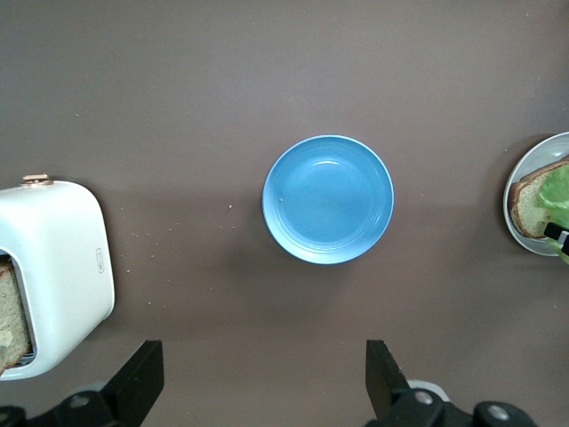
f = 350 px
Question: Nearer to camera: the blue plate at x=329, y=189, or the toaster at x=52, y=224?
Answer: toaster

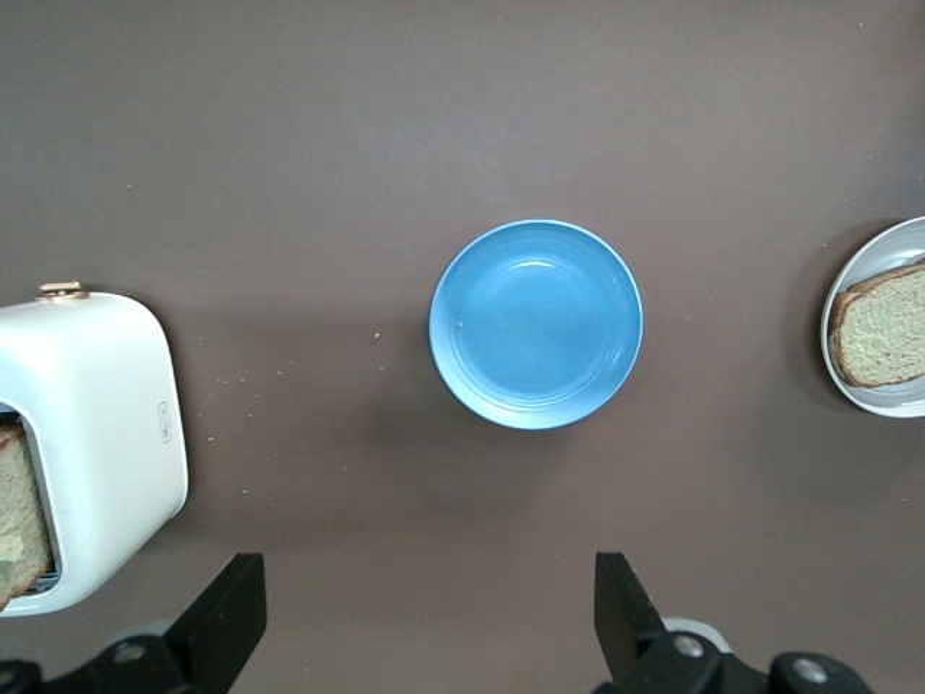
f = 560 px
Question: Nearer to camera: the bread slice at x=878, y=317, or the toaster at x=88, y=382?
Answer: toaster

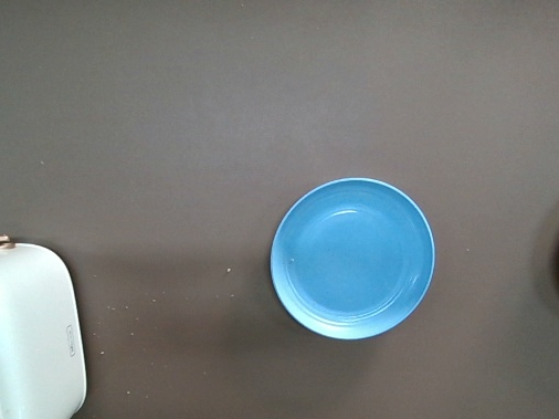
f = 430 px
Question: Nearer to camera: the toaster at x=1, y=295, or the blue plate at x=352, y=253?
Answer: toaster

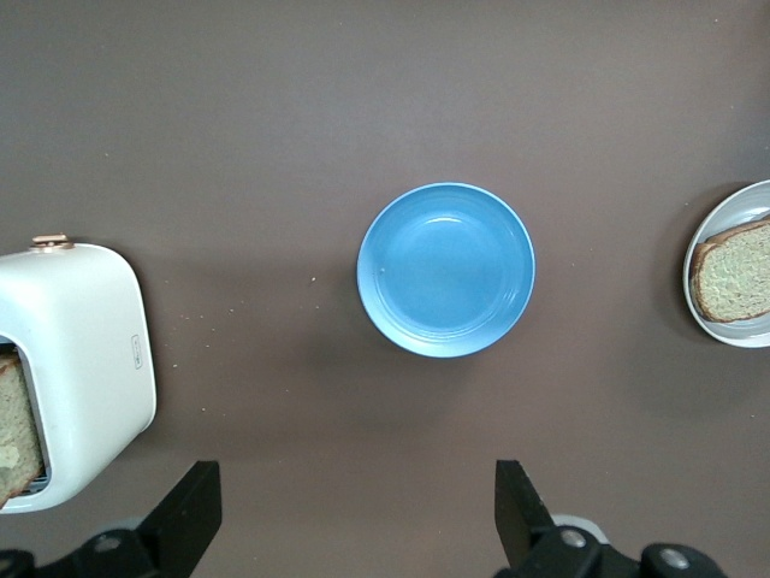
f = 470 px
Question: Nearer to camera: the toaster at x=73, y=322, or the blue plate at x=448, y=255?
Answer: toaster

